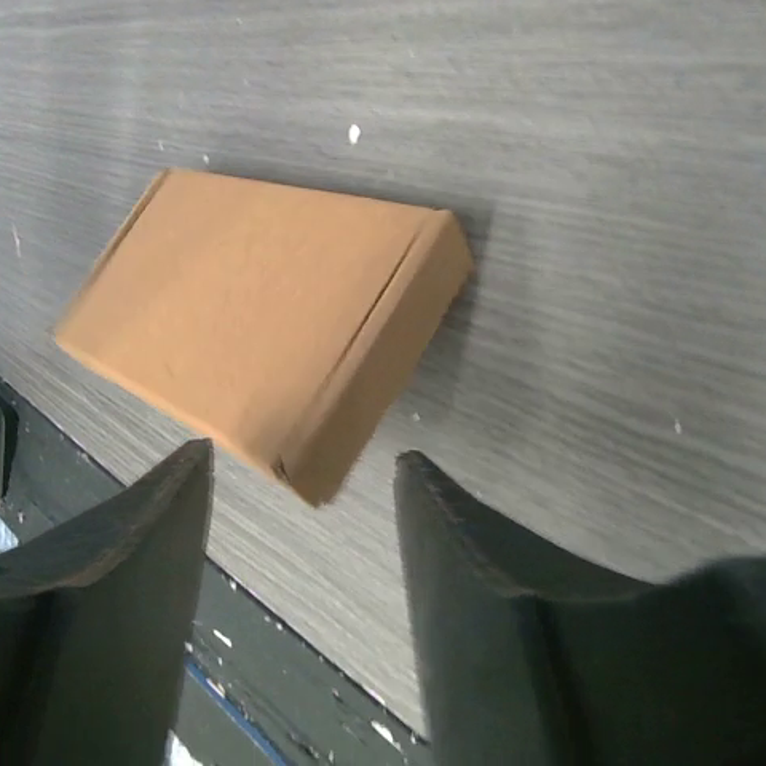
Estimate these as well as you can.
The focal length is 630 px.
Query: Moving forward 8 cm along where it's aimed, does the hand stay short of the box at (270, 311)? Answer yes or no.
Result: No
